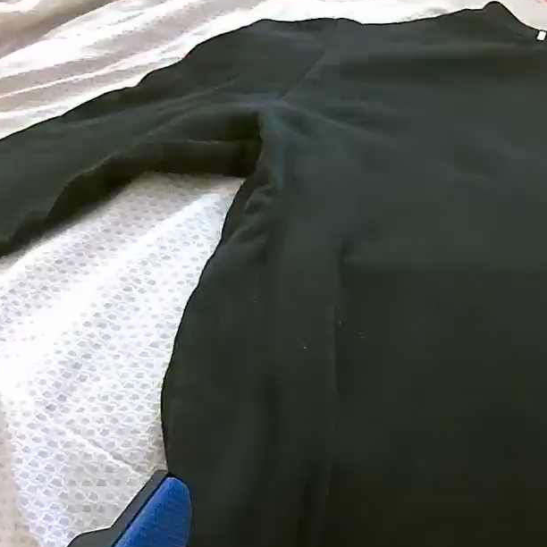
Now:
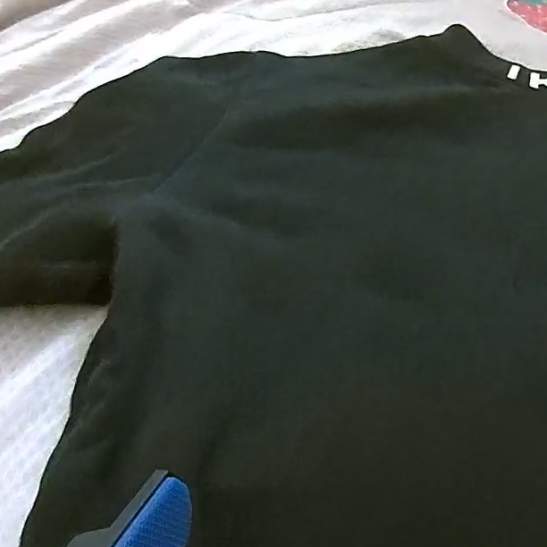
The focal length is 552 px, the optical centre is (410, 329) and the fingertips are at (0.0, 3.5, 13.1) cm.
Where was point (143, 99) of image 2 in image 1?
[251, 46]
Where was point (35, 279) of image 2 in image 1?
[183, 151]
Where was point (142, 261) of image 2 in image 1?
[280, 137]
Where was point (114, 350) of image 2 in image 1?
[256, 211]
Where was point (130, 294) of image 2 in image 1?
[275, 153]
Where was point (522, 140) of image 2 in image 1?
out of view
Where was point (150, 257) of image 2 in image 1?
[286, 136]
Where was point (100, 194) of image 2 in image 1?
[233, 100]
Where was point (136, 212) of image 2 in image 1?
[268, 108]
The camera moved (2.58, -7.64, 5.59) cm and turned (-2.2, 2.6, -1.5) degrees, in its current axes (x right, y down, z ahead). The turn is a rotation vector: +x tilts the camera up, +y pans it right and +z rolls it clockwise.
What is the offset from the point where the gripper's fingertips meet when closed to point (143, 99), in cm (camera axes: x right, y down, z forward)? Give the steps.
Match in image 1: (251, 46)
Lens distortion: too large to triangulate
Depth by eye ≈ 23.3 cm
Right of the camera ≈ -13.2 cm
Down from the camera ≈ -11.4 cm
Offset = (right, down, depth) − fingertips = (-13.2, -11.4, 23.3) − (0.0, 3.5, 13.1) = (-13.2, -14.9, 10.2) cm
Between the fingers? no
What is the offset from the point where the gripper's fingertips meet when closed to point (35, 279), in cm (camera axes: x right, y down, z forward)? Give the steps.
Match in image 1: (183, 151)
Lens distortion: too large to triangulate
Depth by eye ≈ 17.2 cm
Right of the camera ≈ -14.1 cm
Down from the camera ≈ -1.9 cm
Offset = (right, down, depth) − fingertips = (-14.1, -1.9, 17.2) − (0.0, 3.5, 13.1) = (-14.1, -5.4, 4.1) cm
Between the fingers? no
